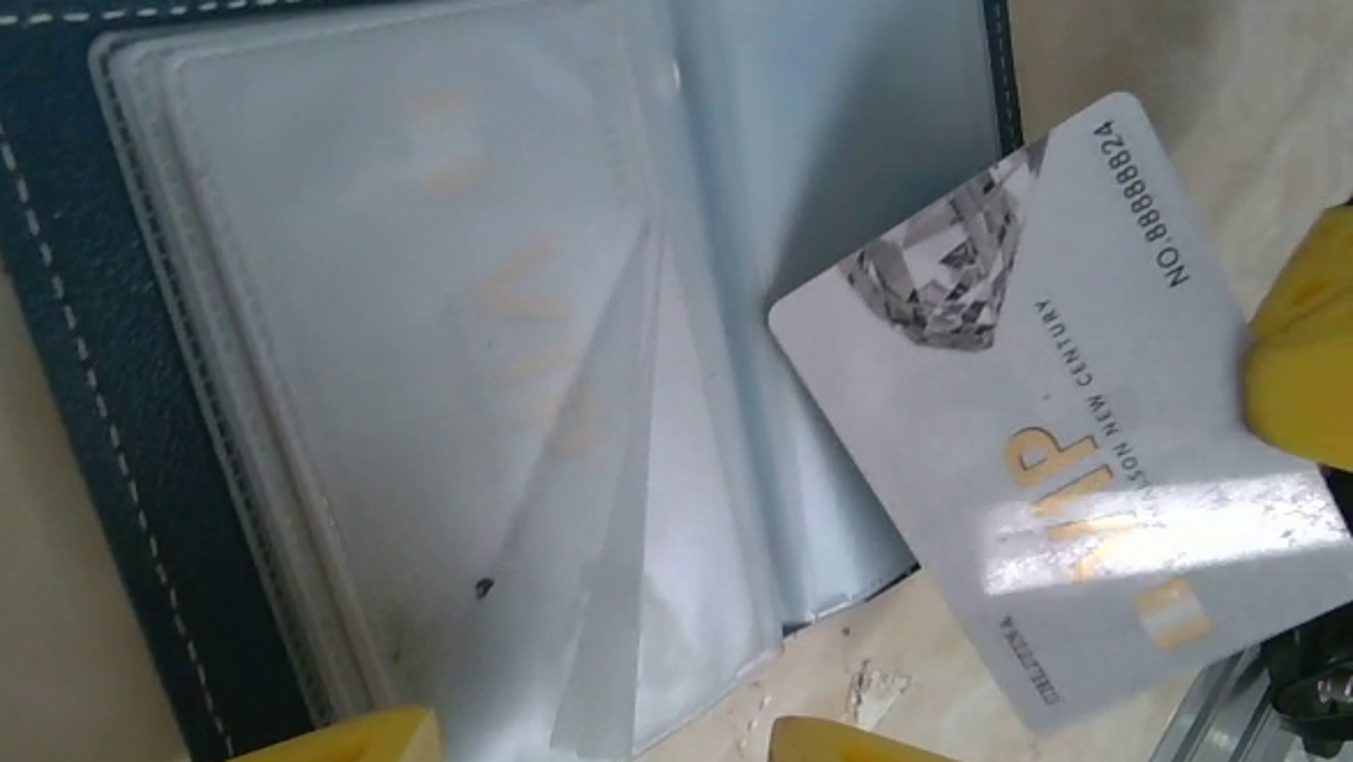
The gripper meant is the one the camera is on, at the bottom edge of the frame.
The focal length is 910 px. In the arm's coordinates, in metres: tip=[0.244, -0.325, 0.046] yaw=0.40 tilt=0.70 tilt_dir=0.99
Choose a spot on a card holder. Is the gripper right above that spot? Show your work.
Card holder: pixel (38, 326)
Going straight down, the gripper lands at: (509, 694)
Gap right in the picture ≈ -0.048 m
Gap up in the picture ≈ 0.044 m
Picture right, in the arm's axes = (cos(yaw), sin(yaw)) = (cos(0.40), sin(0.40)) = (0.921, 0.389)
Picture up, in the arm's axes = (-sin(yaw), cos(yaw)) = (-0.389, 0.921)
Move = gap right × picture right + gap up × picture up = -0.048 × (0.921, 0.389) + 0.044 × (-0.389, 0.921) = (-0.061, 0.022) m
New position = tip + move = (0.244, -0.325) + (-0.061, 0.022) = (0.183, -0.303) m
Length of the move = √((-0.061)² + 0.022²) = 0.065 m
Lined up (within 0.02 m)? 0.065 ≥ 0.02, so no
